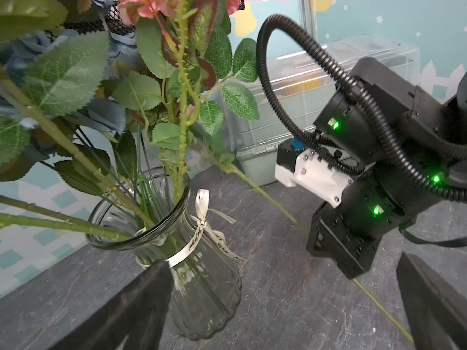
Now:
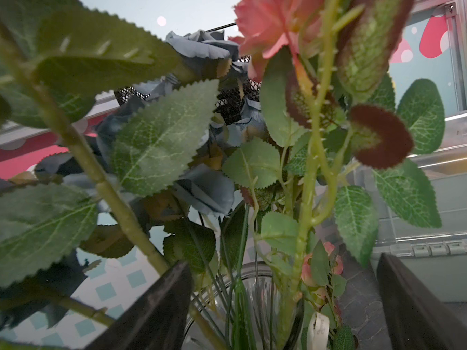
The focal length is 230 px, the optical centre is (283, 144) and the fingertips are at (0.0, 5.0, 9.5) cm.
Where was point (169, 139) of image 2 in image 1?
[75, 74]
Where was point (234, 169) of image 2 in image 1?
[122, 96]
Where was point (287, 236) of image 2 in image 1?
[173, 137]
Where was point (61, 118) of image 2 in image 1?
out of view
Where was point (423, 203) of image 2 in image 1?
[251, 108]
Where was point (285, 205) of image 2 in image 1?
[168, 119]
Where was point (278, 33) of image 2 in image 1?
[148, 1]
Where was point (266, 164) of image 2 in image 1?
[149, 92]
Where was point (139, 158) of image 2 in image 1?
[51, 88]
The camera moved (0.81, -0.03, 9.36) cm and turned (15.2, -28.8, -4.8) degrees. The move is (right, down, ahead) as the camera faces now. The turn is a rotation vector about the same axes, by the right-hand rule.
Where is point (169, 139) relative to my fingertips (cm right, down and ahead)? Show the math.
Same point in image 1: (75, 74)
Lens distortion: small
Without the rotation = (75, 74) rotated by (-15.2, 28.8, 4.8) degrees = (235, 138)
Disparity in x = 235 - 169 = 66 px
Pixels from centre = 235 - 283 = -48 px
Depth = (focal length * move right - pixels from centre * move ahead) / disparity = (230 * 0.81 - (-48) * 9.36) / 66 = (186.3 - (-449.28)) / 66 = 635.58 / 66 = 9.6 cm
Right of the camera = (x - centre x) * depth / focal length = (169 - 283) * 9.6 / 230 = -4.8 cm
Down from the camera = (y - centre y) * depth / focal length = (139 - 144) * 9.6 / 230 = -0.2 cm
Offset = (right, down, depth) - fingertips = (-4.8, -0.2, 9.6) - (0.0, 5.0, 9.5) = (-4.8, -5.2, 0.1) cm
Between the fingers? no
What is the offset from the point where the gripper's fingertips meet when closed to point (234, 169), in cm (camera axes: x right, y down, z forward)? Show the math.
Same point in image 1: (122, 96)
Lens distortion: small
Without the rotation = (122, 96) rotated by (-15.2, 28.8, 4.8) degrees = (261, 155)
Disparity in x = 261 - 234 = 27 px
Pixels from centre = 261 - 283 = -22 px
Depth = (focal length * move right - pixels from centre * move ahead) / disparity = (230 * 0.81 - (-22) * 9.36) / 27 = (186.3 - (-205.92)) / 27 = 392.22 / 27 = 14.5 cm
Right of the camera = (x - centre x) * depth / focal length = (234 - 283) * 14.5 / 230 = -3.1 cm
Down from the camera = (y - centre y) * depth / focal length = (169 - 144) * 14.5 / 230 = 1.6 cm
Offset = (right, down, depth) - fingertips = (-3.1, 1.6, 14.5) - (0.0, 5.0, 9.5) = (-3.1, -3.4, 5.0) cm
Between the fingers? no
